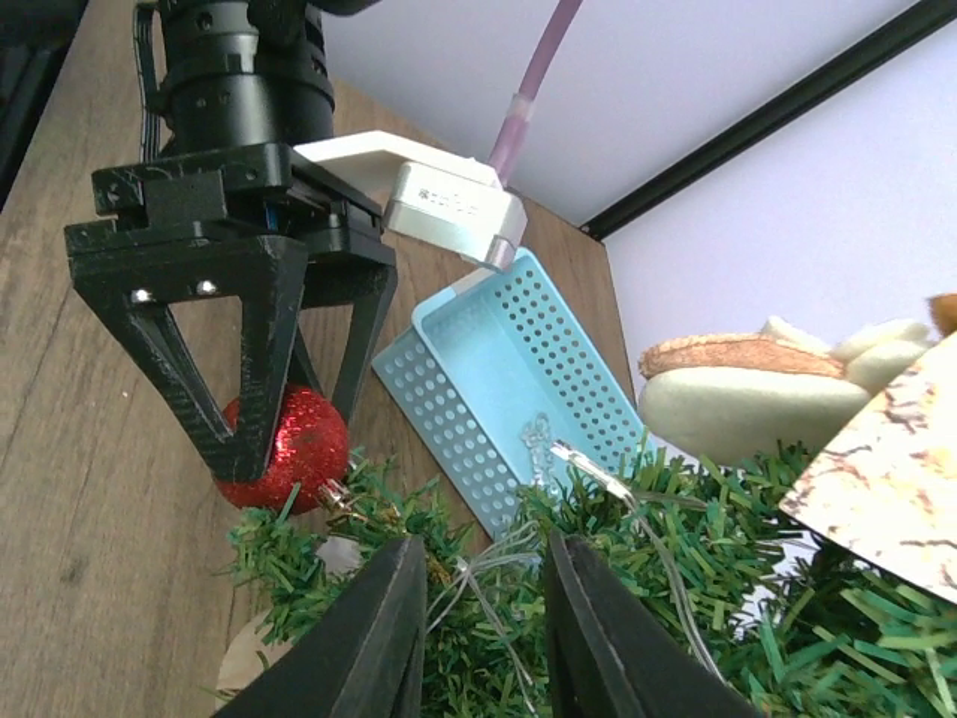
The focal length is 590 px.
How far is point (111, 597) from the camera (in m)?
0.329
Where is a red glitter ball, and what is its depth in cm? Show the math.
Pixel: (310, 445)
Edges: (260, 505), (334, 408)
Span in the image = √((334 - 260)² + (505 - 408)²) = 122 px
True span ≈ 4.1 cm
Depth = focal length · true span / span in the image = 590 · 4.1 / 122 = 19.8 cm
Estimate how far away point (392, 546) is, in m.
0.086
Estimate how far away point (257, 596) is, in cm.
38.3
